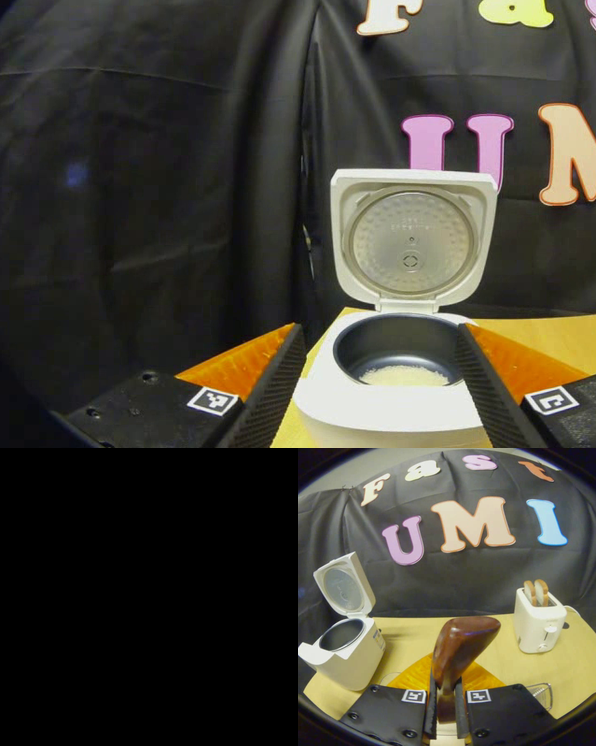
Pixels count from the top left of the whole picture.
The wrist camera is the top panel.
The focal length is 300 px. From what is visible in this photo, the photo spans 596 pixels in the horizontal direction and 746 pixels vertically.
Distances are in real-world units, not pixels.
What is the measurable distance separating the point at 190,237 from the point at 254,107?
409 mm

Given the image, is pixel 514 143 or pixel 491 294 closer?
pixel 514 143

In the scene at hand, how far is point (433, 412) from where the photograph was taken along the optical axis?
0.21m

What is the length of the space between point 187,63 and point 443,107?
0.70 meters

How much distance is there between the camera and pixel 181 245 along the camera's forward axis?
59.1cm

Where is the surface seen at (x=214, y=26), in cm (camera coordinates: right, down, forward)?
(-23.6, -49.9, 54.2)

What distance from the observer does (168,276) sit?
1.856 feet

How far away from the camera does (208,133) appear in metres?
0.62

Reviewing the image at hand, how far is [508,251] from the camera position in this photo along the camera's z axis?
27.07 inches

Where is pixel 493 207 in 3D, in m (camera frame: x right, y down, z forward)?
(0.261, -0.022, 0.338)

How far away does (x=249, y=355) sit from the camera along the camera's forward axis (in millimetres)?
122

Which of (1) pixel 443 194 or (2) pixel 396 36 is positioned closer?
(1) pixel 443 194

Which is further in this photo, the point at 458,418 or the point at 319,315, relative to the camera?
the point at 319,315

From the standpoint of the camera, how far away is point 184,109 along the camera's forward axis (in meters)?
0.55

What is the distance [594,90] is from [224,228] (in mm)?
1087

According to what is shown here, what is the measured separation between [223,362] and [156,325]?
0.53 meters

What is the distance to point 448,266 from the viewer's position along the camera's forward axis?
400 mm

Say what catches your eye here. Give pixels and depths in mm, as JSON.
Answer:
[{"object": "rice cooker", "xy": [392, 409], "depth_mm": 225}, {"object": "dark inner pot", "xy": [398, 348], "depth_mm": 447}]
